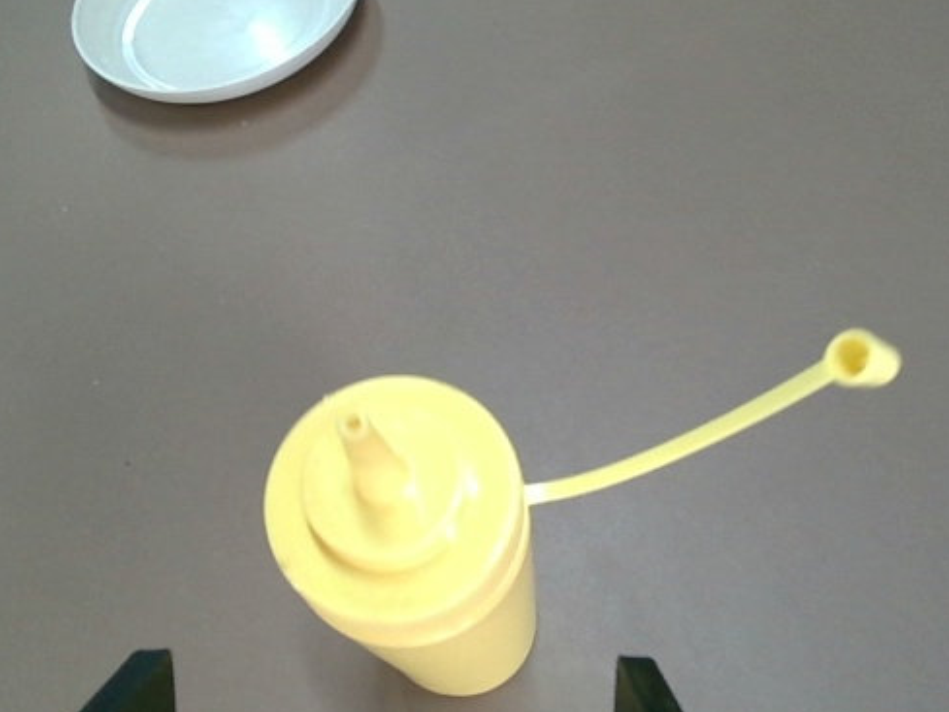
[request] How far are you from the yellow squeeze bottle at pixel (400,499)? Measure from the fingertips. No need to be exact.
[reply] 0.04 m.
